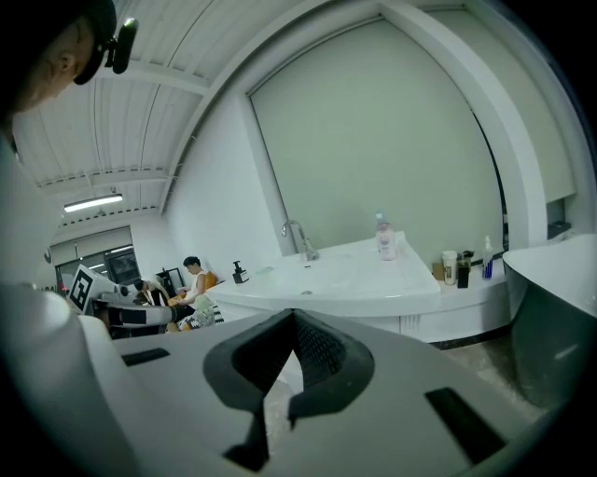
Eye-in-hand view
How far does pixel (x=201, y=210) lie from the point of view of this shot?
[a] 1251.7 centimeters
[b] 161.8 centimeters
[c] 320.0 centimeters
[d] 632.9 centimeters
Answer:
b
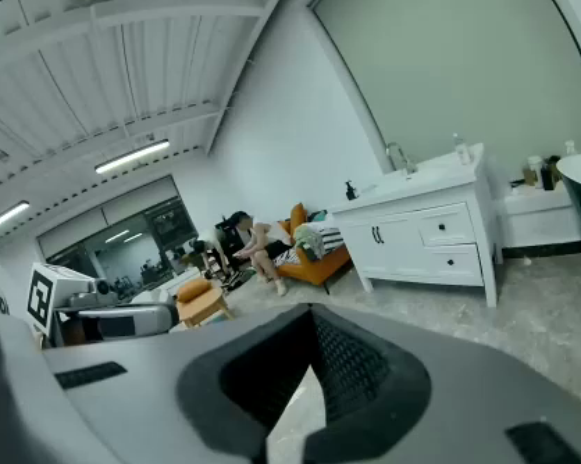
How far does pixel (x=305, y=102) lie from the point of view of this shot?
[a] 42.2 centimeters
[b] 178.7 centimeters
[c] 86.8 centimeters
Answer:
b
